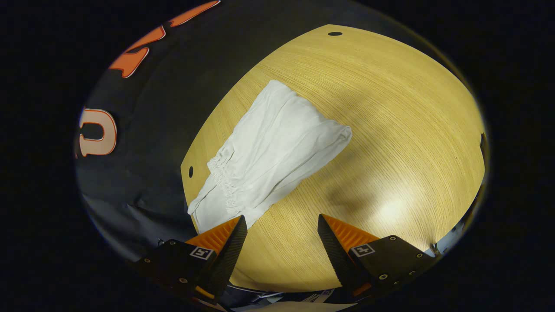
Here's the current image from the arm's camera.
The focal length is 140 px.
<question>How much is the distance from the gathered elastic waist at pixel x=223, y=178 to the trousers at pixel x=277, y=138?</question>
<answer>180 mm.</answer>
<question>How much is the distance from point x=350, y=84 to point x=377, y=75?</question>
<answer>75 mm.</answer>
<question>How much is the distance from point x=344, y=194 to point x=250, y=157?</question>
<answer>194 mm.</answer>
